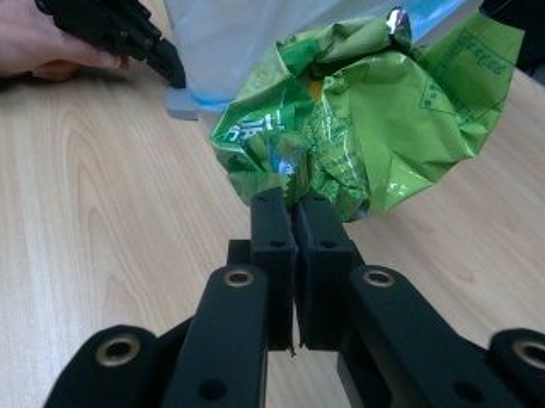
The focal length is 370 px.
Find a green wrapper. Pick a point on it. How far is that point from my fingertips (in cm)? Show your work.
Where the fingertips would meet: pixel (279, 225), depth ≈ 11.2 cm
Green wrapper: pixel (361, 143), depth ≈ 13.4 cm
Ahead = object depth - fingertip depth = 13.4 - 11.2 = 2.2 cm
Right of the fingertips ≈ 3.2 cm
Down from the fingertips ≈ -2.8 cm
Distance = √(ahead² + right² + down²) = √(2.2² + 3.2² + (-2.8)²) = 4.8 cm
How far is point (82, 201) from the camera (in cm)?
27.5
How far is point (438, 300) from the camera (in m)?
0.245
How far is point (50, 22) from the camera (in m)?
0.298
